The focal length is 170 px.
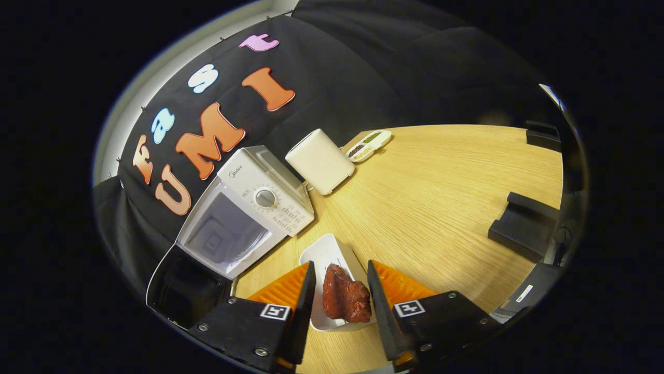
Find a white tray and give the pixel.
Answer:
(328, 254)

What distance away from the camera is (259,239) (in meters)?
0.430

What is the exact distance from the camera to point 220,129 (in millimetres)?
623

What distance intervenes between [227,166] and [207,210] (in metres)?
0.166

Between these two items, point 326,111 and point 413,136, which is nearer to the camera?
point 413,136

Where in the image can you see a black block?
(524, 226)

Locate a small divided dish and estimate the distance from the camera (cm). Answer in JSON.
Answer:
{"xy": [369, 144], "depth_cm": 49.7}

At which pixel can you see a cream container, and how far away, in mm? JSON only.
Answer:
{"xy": [320, 161], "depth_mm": 397}

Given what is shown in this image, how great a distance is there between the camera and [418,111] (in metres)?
0.750

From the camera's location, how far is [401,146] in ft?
1.301

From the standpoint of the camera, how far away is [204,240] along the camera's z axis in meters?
0.364

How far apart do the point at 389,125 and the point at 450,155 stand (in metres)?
0.670

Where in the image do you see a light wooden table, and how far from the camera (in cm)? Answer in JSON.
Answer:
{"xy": [441, 197], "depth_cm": 21.4}

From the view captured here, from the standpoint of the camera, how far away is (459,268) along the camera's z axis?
0.417ft

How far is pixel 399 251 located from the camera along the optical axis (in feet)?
0.650

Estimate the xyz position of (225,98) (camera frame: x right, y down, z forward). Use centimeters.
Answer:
(-55.3, -53.9, 56.5)

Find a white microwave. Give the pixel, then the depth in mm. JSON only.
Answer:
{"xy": [249, 213], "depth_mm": 337}

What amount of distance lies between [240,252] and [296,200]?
0.303m

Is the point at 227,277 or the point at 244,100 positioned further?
the point at 244,100

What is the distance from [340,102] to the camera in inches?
28.72

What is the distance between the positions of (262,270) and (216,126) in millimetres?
763

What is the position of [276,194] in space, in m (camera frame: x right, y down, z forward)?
(-0.124, 0.002, 0.328)

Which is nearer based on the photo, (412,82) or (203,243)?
(203,243)
